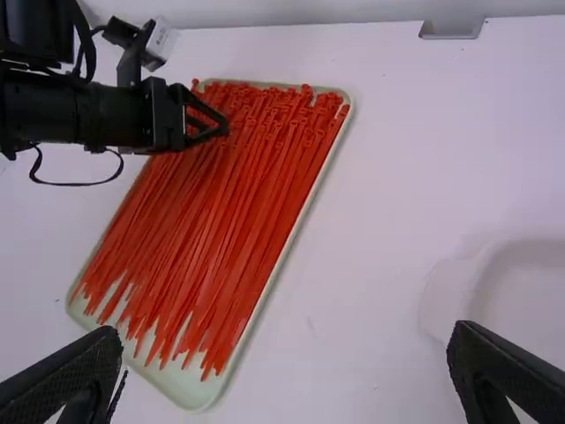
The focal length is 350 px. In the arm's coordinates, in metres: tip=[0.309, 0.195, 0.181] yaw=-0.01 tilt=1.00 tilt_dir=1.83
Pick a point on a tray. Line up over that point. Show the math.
Tray: at (195, 395)
Spot straight below the gripper: (392, 380)
Error right in the image ~ -0.180 m
Error up in the image ~ -0.010 m
Image right, in the arm's axes = (cos(yaw), sin(yaw)) = (cos(-0.01), sin(-0.01)) = (1.000, -0.010)
Image up, in the arm's axes = (-sin(yaw), cos(yaw)) = (0.010, 1.000)
Move = error right * image right + error up * image up = -0.180 * (1.000, -0.010) + (-0.010) * (0.010, 1.000) = (-0.180, -0.008) m
New position = tip + move = (0.309, 0.195) + (-0.180, -0.008) = (0.129, 0.187) m
Distance to move = sqrt((-0.180)**2 + (-0.008)**2) = 0.180 m
Already lined up (within 0.02 m)? 0.180 >= 0.02, so no
